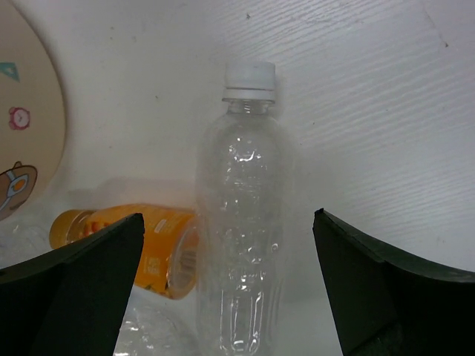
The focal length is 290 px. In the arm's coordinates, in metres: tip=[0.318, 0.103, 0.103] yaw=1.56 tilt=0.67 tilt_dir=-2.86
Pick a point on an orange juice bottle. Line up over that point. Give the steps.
Orange juice bottle: pixel (165, 271)
Where the gripper would land: (255, 181)
Offset right in the picture ~ -0.050 m
Offset up in the picture ~ -0.050 m
Picture right, in the arm's axes = (cos(yaw), sin(yaw)) = (cos(1.56), sin(1.56)) = (0.011, 1.000)
Picture up, in the arm's axes = (-sin(yaw), cos(yaw)) = (-1.000, 0.011)
Move = offset right * picture right + offset up * picture up = -0.050 * (0.011, 1.000) + (-0.050) * (-1.000, 0.011) = (0.049, -0.051) m
Target = tip + move = (0.318, 0.103) + (0.049, -0.051) = (0.367, 0.052) m
Length of the move = sqrt(0.049**2 + (-0.051)**2) = 0.071 m
Lined up before moving (within 0.02 m)? 0.071 >= 0.02, so no
